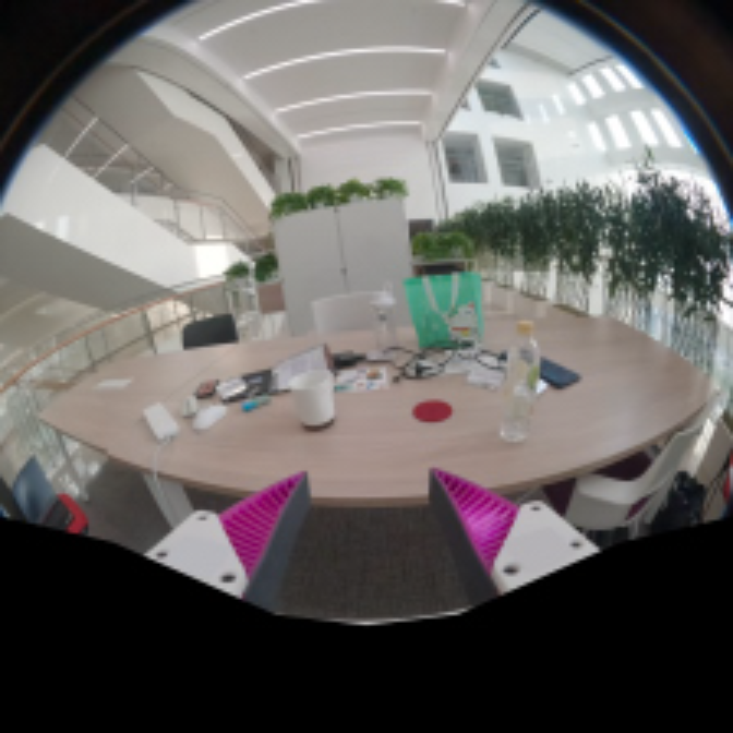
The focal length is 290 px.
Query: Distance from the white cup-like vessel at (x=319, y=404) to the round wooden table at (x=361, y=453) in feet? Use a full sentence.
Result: The white cup-like vessel at (x=319, y=404) lies at a distance from the round wooden table at (x=361, y=453) of about 0.5 ft.
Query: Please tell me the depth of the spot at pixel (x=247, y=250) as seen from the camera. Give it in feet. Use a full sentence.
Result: The spot at pixel (x=247, y=250) lies at roughly 19.7 ft from the camera.
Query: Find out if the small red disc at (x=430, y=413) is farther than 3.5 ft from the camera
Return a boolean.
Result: false
